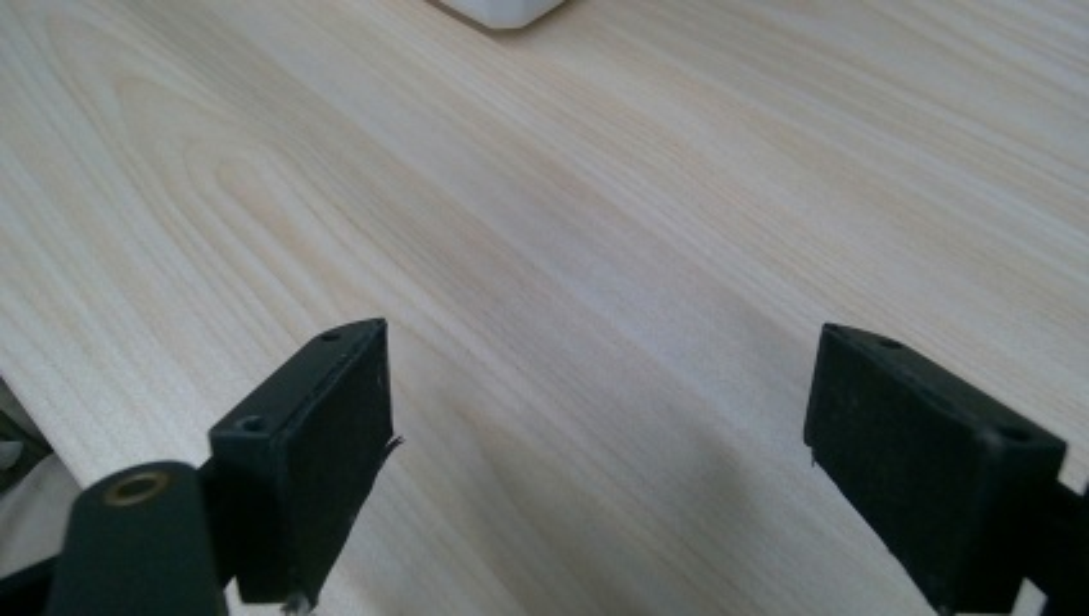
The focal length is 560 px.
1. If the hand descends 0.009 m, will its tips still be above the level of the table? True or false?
true
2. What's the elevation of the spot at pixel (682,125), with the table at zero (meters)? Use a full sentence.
Relative to the table, the height of the spot at pixel (682,125) is 0.000 m.
